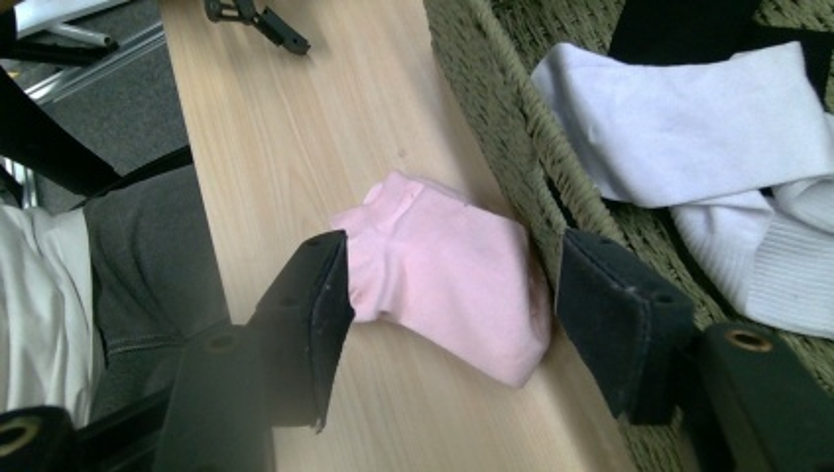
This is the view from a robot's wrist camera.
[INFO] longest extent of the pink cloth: 14.6 cm
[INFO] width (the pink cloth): 7.5 cm
